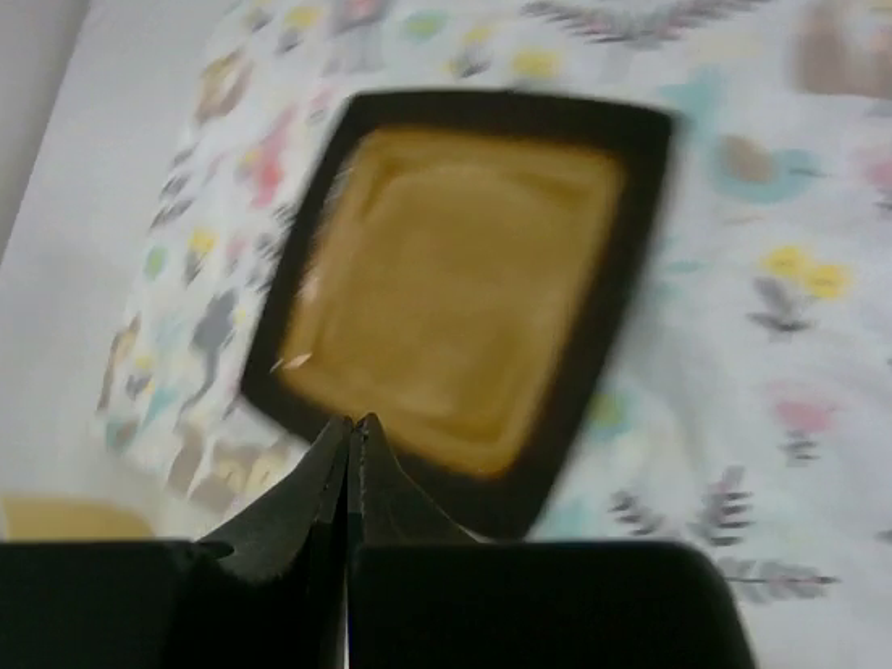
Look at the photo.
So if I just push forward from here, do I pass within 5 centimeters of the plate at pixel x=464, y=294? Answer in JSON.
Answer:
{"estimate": false}
